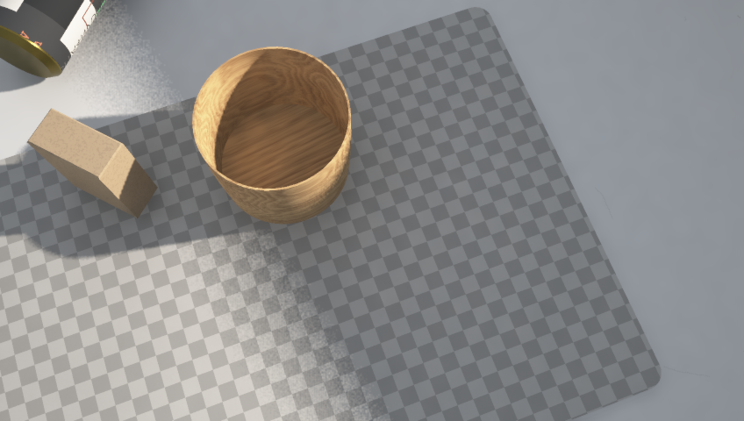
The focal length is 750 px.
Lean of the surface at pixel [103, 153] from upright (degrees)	90°
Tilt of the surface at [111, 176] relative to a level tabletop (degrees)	90°
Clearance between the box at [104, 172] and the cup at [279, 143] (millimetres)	36 mm
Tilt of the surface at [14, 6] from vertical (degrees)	85°
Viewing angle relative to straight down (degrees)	18°
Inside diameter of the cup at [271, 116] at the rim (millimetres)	80 mm
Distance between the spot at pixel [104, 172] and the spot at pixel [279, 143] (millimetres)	109 mm
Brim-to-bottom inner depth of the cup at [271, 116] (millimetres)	61 mm
